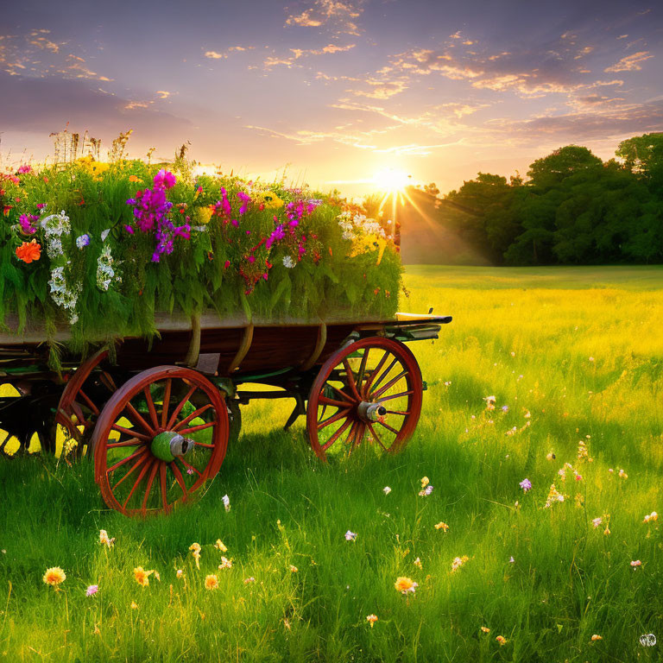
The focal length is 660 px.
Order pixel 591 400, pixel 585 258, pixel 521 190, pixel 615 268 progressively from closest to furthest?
pixel 591 400, pixel 615 268, pixel 585 258, pixel 521 190

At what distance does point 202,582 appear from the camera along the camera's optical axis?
2.74 meters

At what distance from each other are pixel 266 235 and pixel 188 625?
2.11m

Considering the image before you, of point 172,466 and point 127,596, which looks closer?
point 127,596

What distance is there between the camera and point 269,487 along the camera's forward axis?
400cm

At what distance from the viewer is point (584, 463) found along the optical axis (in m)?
4.48

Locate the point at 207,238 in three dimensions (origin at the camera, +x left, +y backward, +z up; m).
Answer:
(0.65, -3.47, 0.49)

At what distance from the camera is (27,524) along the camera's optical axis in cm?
325

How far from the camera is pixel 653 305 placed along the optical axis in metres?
13.8

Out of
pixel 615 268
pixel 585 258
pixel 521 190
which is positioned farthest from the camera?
pixel 521 190

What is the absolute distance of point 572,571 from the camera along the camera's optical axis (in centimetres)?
302

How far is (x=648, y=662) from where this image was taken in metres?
2.44

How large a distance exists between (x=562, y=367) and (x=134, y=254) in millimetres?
5649

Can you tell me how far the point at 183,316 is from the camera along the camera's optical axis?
11.8 ft

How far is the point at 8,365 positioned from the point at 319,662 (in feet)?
7.92

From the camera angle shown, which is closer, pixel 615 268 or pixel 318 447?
pixel 318 447

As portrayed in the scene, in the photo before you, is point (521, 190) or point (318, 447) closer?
point (318, 447)

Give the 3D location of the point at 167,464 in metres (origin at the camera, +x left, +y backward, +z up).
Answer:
(0.98, -3.94, -0.80)

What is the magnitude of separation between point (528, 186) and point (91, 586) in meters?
72.9

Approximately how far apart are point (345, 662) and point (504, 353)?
268 inches

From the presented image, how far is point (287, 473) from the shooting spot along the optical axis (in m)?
4.12

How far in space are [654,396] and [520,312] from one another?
19.0 feet

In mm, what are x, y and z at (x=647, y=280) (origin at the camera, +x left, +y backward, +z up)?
(-13344, -27891, 2172)
